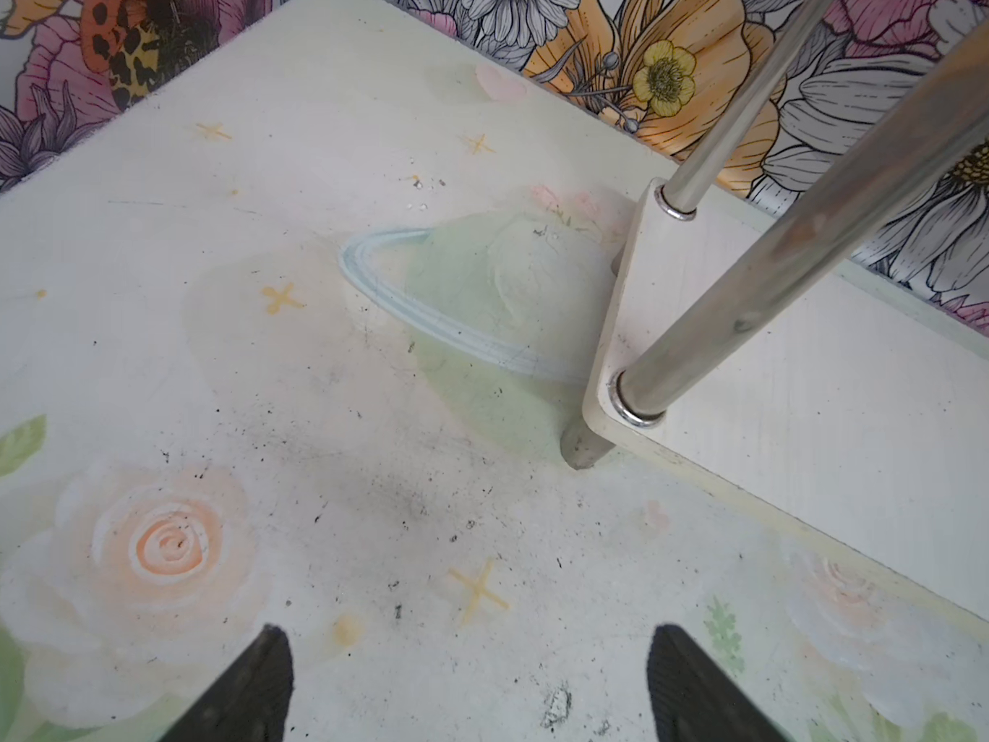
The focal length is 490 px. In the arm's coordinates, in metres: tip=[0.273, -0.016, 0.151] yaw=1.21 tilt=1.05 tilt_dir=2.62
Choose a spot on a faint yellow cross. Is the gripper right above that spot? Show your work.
Faint yellow cross: at (480, 587)
Where the gripper would land: (378, 690)
Error right in the picture ≈ 0.046 m
Error up in the picture ≈ 0.041 m
Picture right, in the arm's axes = (cos(yaw), sin(yaw)) = (cos(1.21), sin(1.21)) = (0.353, 0.936)
Picture up, in the arm's axes = (-sin(yaw), cos(yaw)) = (-0.936, 0.353)
Move = error right · picture right + error up · picture up = 0.046 · (0.353, 0.936) + 0.041 · (-0.936, 0.353) = (-0.022, 0.058) m
Goal = tip + move = (0.273, -0.016) + (-0.022, 0.058) = (0.251, 0.042) m
Distance to move = √((-0.022)² + 0.058²) = 0.062 m
Lined up (within 0.02 m)? 0.062 ≥ 0.02, so no
